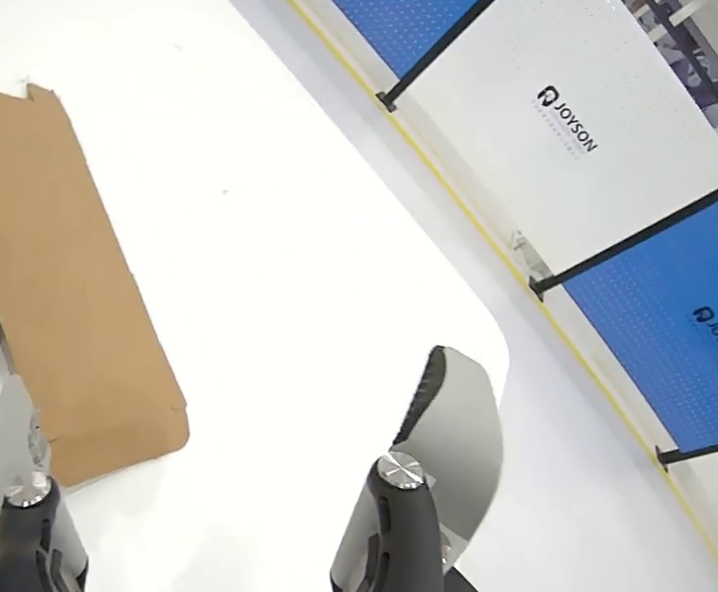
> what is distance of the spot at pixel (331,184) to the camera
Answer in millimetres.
449mm.
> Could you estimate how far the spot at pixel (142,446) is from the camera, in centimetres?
18.6cm.
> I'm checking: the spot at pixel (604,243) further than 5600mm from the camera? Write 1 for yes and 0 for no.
0
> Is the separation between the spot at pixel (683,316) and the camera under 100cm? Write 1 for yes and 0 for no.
0
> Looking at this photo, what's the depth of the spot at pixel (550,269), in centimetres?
302.9cm.
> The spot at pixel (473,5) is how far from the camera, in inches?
100.3in.
